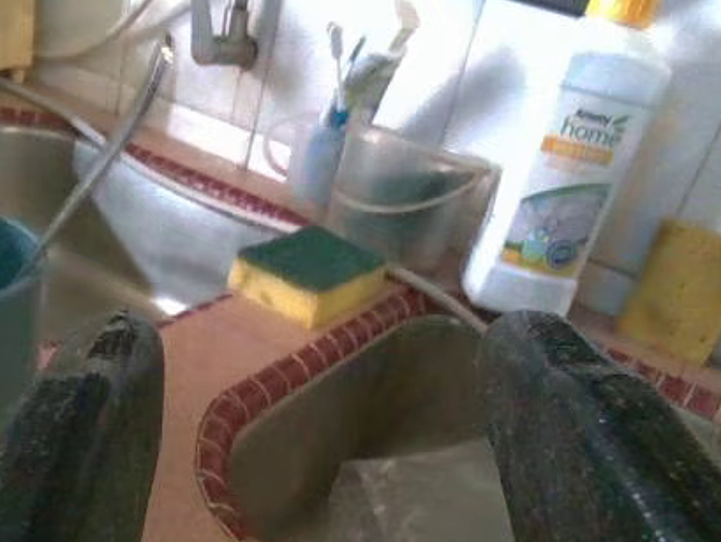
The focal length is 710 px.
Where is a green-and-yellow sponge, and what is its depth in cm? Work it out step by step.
Pixel: (307, 274)
Endpoints: (249, 246), (365, 301)
Apparent size = sqrt((365 - 249)^2 + (301 - 246)^2) = 128 px
True size: about 8.6 cm
Depth = focal length * true size / apparent size = 710 * 8.6 / 128 = 47.7 cm
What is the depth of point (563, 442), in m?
0.075
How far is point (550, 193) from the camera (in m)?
0.472
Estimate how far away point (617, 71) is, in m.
0.436
